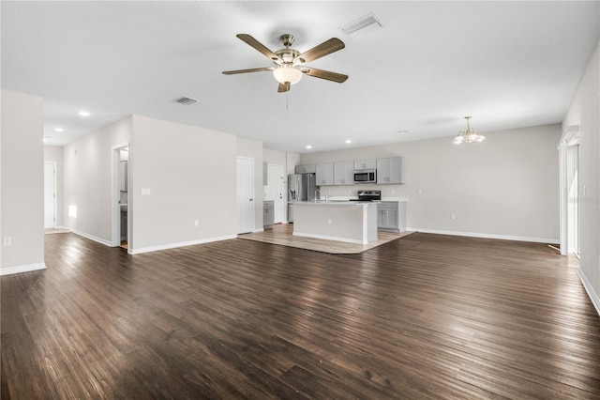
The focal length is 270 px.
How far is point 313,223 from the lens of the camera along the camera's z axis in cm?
695

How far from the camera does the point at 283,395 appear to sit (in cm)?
153

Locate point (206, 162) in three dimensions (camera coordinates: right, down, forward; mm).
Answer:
(-2181, -866, 6293)

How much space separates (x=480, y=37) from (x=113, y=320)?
4.35 meters

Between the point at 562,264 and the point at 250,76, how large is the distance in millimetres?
5530

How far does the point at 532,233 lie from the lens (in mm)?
6238

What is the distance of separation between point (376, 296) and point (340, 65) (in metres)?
2.68

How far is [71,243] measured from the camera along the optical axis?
6094 millimetres

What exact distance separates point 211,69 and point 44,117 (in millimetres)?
4377

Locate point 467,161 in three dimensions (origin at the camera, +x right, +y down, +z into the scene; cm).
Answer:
(436, -101, 702)

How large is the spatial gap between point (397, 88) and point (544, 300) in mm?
3089

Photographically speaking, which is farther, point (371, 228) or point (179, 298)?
point (371, 228)

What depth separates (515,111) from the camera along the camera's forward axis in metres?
4.95

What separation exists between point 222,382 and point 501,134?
776 centimetres

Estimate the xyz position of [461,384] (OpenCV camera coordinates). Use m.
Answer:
(0.97, 1.11, 1.62)

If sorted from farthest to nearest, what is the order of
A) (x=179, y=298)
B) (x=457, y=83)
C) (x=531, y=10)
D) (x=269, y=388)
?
(x=457, y=83) → (x=179, y=298) → (x=531, y=10) → (x=269, y=388)

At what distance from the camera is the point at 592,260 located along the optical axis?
298cm

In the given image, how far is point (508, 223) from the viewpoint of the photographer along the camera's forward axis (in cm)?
650

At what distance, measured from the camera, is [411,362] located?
5.98 feet

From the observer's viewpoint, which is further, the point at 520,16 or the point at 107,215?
the point at 107,215

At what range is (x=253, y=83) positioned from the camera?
3.64 metres

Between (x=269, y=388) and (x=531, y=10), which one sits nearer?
(x=269, y=388)

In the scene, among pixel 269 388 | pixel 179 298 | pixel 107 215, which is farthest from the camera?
pixel 107 215
